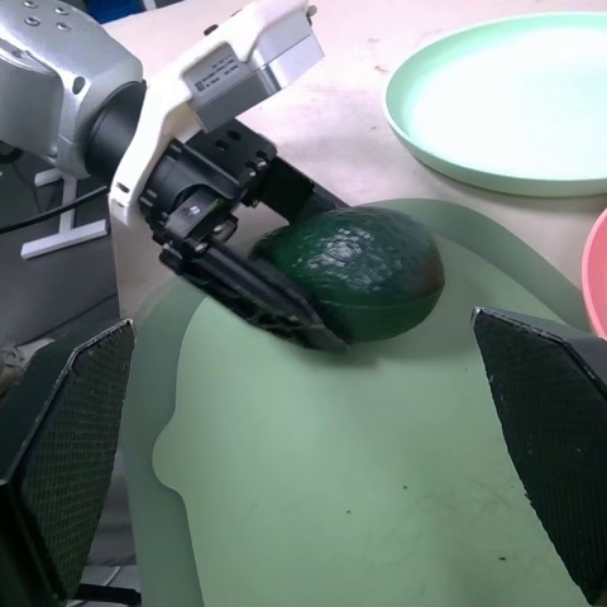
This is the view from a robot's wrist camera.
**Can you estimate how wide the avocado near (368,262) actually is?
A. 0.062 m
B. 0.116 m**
A

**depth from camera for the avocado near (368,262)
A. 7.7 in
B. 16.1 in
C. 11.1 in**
A

